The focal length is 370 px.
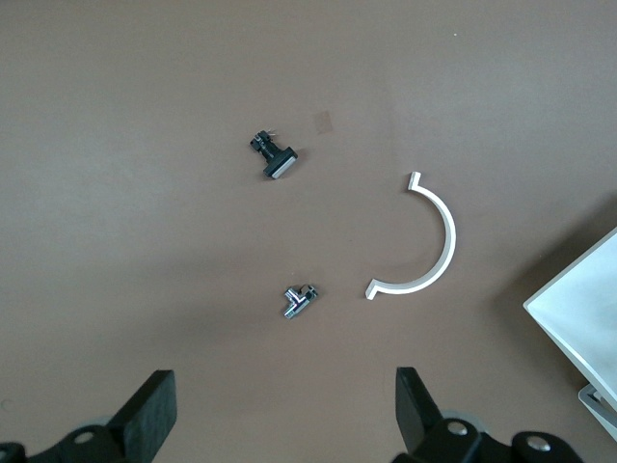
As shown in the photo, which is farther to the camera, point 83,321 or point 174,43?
point 83,321

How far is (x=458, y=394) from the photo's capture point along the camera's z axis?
58.3cm

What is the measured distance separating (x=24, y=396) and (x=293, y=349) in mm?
459

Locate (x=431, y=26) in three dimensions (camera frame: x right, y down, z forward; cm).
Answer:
(16.6, -28.9, 51.2)

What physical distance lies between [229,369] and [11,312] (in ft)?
1.198

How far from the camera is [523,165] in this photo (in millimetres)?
531

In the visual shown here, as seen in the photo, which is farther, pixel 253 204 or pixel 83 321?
pixel 83 321

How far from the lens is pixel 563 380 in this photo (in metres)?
0.573

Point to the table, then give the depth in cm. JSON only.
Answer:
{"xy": [145, 242], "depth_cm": 57.1}

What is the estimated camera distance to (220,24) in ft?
1.715

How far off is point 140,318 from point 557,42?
0.730 metres

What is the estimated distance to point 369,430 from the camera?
0.599m

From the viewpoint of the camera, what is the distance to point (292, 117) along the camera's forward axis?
1.760 ft

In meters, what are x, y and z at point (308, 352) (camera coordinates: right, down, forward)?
(-0.005, 0.183, 0.585)

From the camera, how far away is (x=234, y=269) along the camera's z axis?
57.1 cm

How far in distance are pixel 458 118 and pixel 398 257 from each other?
0.215 metres

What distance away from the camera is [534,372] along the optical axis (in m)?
0.573
